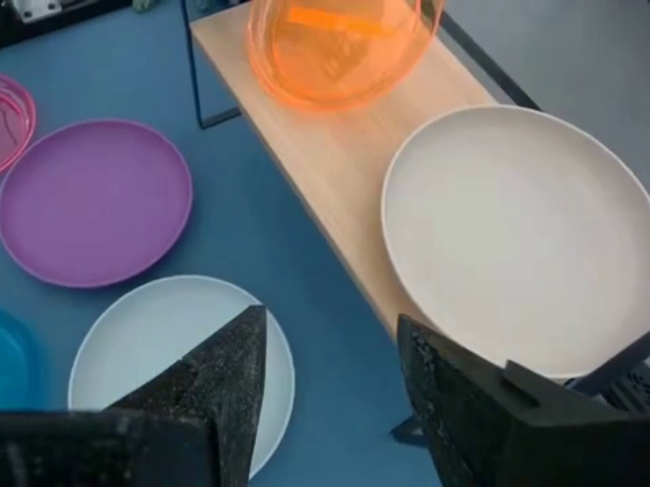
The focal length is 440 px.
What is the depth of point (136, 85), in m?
0.538
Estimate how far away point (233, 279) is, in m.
0.453
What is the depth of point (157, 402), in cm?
6.1
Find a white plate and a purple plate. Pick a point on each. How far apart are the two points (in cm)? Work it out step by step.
White plate: pixel (527, 242), depth ≈ 32.6 cm
Purple plate: pixel (94, 207), depth ≈ 46.2 cm
Gap across the image ≈ 38.5 cm
Depth gap = 46.2 - 32.6 = 13.6 cm
Straight-line distance = sqrt(gap across the image^2 + depth gap^2) = sqrt(38.5^2 + 13.6^2) = 40.8 cm
